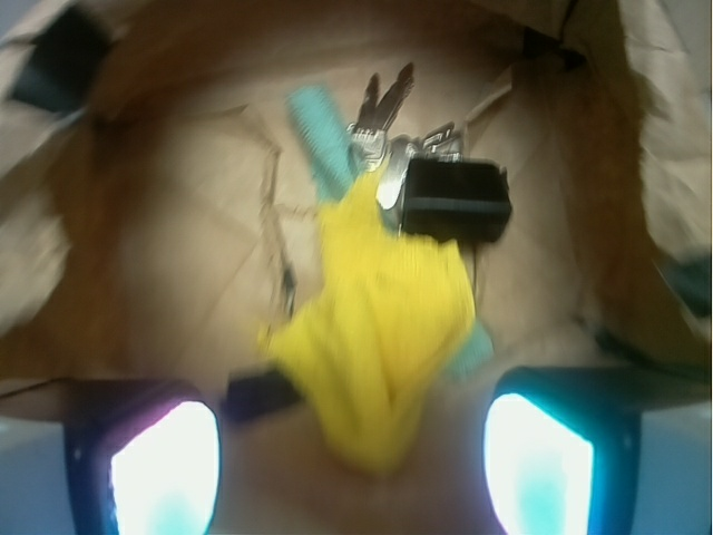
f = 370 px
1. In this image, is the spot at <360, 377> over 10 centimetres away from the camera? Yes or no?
Yes.
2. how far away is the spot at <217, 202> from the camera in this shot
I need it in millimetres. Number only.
196
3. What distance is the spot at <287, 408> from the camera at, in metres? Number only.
0.194
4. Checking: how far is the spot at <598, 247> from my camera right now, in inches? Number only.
7.2
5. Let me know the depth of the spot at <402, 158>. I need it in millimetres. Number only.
192
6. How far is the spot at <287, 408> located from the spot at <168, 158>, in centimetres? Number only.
14.9
